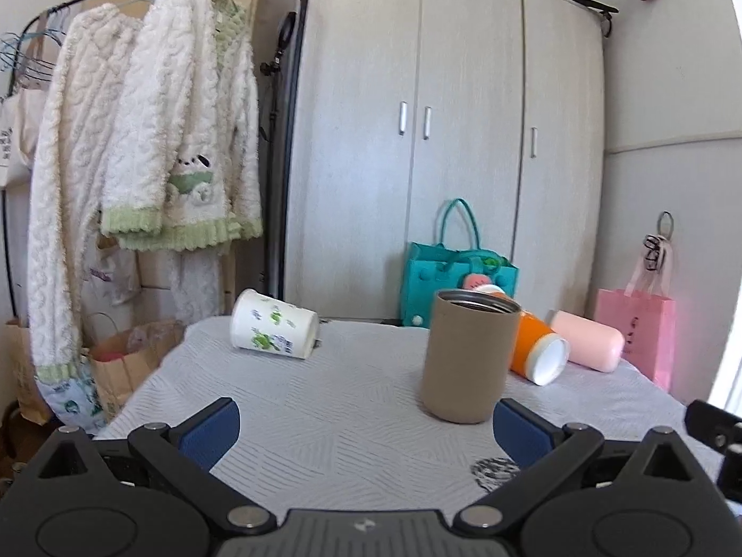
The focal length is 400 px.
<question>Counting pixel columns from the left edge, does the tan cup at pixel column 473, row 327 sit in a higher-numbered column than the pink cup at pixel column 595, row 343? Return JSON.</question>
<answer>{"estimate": "no"}</answer>
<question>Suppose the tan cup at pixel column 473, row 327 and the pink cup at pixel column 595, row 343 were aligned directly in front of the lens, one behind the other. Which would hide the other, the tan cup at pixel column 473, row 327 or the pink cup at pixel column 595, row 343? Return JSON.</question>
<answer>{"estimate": "the tan cup"}</answer>
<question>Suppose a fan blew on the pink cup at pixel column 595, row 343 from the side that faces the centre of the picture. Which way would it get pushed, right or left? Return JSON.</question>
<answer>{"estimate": "right"}</answer>
